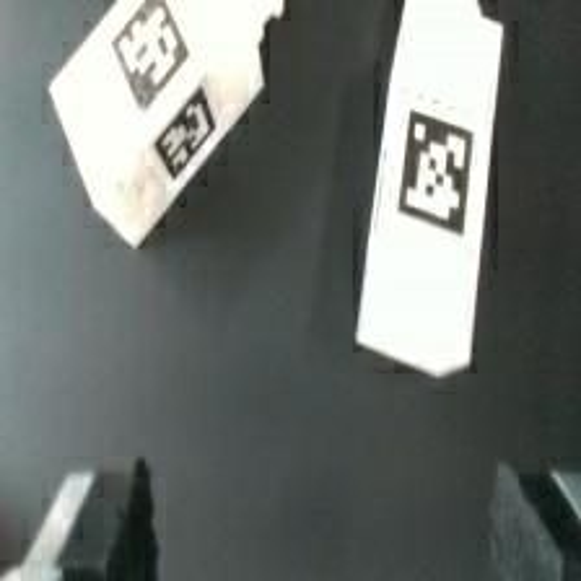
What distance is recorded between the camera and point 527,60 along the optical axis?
0.529ft

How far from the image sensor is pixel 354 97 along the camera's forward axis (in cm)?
16.2

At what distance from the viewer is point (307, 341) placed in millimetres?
153

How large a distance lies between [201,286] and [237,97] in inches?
1.70

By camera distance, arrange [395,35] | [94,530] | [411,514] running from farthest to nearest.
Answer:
[395,35], [411,514], [94,530]

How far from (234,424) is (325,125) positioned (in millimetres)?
74

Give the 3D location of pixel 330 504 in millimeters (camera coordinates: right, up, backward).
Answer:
(13, -44, -146)

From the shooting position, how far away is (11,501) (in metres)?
0.150

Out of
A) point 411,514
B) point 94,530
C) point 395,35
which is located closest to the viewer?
point 94,530

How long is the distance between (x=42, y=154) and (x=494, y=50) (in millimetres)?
168

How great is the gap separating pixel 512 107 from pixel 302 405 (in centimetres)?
10.4

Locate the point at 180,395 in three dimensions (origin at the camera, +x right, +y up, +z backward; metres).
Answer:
(-0.042, -0.023, -0.152)

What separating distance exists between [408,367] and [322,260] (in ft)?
0.126

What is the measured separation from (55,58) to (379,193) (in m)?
0.137

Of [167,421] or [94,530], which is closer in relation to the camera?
[94,530]

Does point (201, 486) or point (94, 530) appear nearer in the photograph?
point (94, 530)

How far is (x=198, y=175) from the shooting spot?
6.36 inches

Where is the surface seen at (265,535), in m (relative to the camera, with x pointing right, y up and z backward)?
(-0.010, -0.050, -0.145)

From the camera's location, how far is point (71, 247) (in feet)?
0.526

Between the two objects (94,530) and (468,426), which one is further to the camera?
(468,426)

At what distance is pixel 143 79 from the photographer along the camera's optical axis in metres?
0.134

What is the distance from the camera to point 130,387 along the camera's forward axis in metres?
0.153

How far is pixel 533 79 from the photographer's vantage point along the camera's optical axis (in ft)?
0.526
